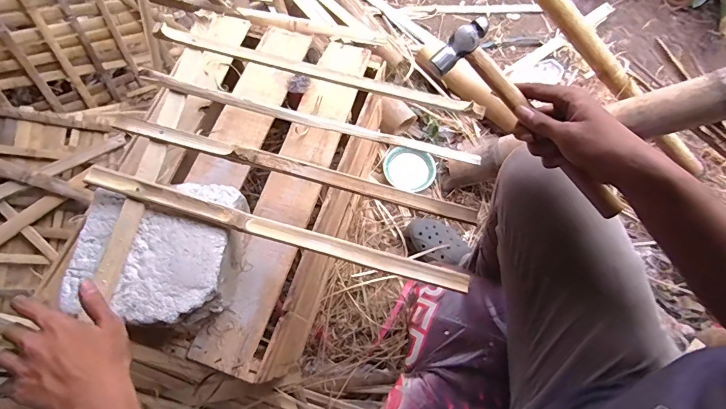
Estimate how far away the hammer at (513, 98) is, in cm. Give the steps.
Edge pixels: (464, 24), (607, 218)
Physical size across the line of sight ≈ 26.2 cm
Apparent size = sqrt((607 - 464)^2 + (218 - 24)^2) = 241 px
Focal length ≈ 380 px
Distance from the camera = focal length * physical size / apparent size = 380 * 26.2 / 241 = 41.3 cm
